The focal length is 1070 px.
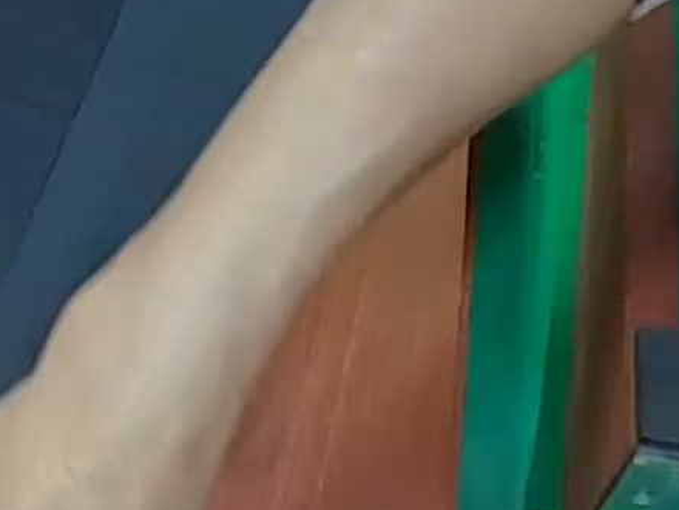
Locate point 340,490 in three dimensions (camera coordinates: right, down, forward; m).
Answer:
(0.000, 0.064, 0.294)

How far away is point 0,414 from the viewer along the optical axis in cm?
24.2

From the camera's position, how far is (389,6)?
237mm

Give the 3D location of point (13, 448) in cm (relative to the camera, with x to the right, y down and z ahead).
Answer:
(-7.3, 4.3, 23.3)

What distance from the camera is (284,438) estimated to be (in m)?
0.291

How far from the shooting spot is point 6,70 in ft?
1.358

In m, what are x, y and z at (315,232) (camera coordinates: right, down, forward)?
(-0.005, -0.005, 0.223)

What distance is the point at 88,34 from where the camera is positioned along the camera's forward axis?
427mm

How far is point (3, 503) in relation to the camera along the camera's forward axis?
0.748 ft

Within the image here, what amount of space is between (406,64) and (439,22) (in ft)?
0.039

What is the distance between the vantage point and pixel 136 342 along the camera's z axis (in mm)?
221

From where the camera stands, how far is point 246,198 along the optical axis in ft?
0.738

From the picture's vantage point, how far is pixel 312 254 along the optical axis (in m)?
0.224
